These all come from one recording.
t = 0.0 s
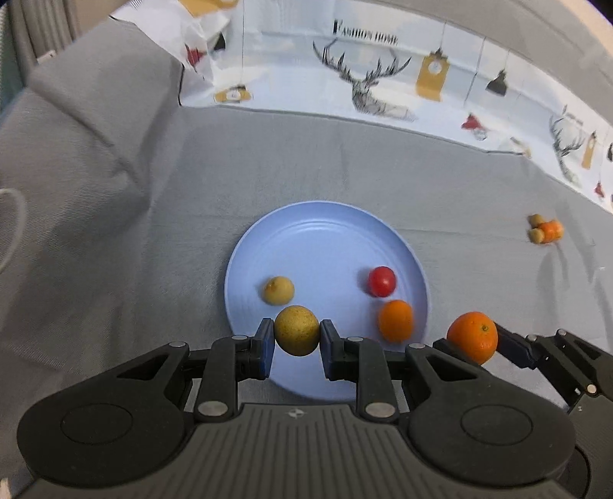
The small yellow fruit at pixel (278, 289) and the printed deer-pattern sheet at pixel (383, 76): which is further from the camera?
The printed deer-pattern sheet
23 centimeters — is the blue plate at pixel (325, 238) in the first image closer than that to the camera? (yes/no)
No
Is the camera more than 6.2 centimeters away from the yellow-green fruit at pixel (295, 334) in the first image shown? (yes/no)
Yes
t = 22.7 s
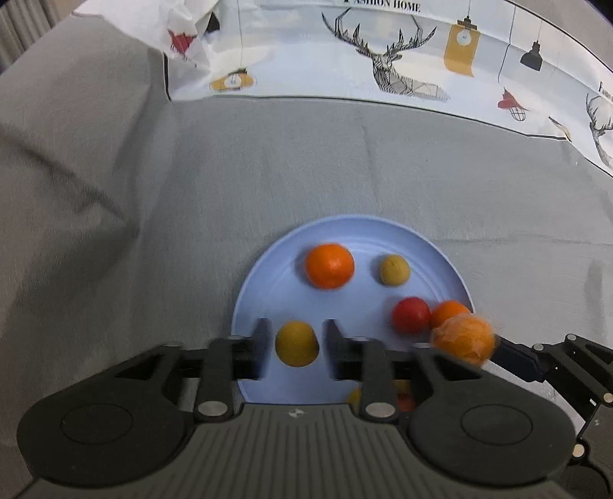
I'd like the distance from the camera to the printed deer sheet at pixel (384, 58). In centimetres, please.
36.1 centimeters
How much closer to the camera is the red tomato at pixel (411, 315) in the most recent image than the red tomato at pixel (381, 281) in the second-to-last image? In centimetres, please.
6.0 centimeters
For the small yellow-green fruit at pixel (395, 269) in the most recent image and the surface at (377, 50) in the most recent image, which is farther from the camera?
The surface at (377, 50) in the most recent image
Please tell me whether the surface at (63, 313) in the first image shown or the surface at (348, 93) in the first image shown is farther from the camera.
The surface at (348, 93) in the first image shown
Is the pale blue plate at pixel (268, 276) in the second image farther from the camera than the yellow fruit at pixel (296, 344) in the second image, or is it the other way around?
The pale blue plate
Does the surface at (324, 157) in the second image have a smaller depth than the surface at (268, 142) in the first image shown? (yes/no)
Yes
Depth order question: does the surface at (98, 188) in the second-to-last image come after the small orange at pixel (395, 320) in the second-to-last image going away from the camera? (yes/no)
No
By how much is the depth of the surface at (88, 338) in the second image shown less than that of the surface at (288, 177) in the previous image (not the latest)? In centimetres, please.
17.0 centimeters
